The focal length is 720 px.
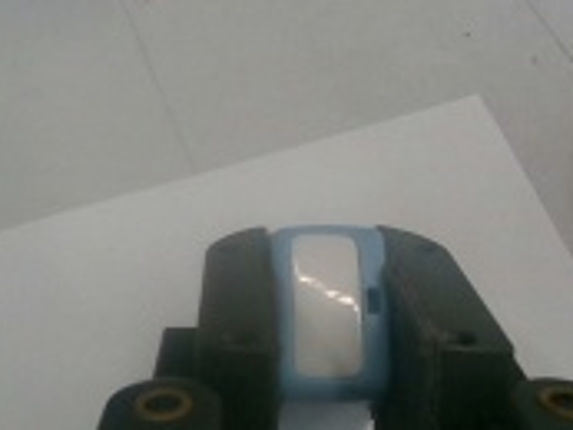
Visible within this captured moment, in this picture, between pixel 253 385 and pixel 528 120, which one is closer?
pixel 253 385

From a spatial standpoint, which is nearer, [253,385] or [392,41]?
[253,385]

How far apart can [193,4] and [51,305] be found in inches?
3.23

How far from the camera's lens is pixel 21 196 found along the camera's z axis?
0.149 m

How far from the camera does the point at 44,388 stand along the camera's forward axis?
0.130 m

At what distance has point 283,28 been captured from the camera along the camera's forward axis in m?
0.174

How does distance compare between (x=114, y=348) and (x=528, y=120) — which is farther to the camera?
(x=528, y=120)

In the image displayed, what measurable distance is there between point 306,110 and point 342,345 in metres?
0.084

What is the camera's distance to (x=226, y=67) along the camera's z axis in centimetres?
16.7

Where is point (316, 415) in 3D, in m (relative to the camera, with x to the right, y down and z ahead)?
(0.004, 0.026, 0.091)

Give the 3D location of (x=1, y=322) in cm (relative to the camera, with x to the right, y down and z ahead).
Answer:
(-5.5, 2.1, 13.6)

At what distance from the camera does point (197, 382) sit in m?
0.075

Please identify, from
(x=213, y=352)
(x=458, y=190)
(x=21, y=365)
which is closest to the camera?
(x=213, y=352)

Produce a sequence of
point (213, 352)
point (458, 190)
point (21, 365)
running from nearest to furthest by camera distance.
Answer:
point (213, 352)
point (21, 365)
point (458, 190)

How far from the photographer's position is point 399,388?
0.085m

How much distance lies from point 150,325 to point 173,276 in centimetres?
1.1

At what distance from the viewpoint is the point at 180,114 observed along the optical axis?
0.161 m

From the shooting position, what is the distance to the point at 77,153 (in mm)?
155

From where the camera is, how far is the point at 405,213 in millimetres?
151

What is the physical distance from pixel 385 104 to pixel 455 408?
10.0cm

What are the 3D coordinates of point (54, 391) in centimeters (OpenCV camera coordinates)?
(-4.3, 3.3, 13.0)

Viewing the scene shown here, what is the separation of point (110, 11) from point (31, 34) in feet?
0.064

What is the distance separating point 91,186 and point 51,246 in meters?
0.016
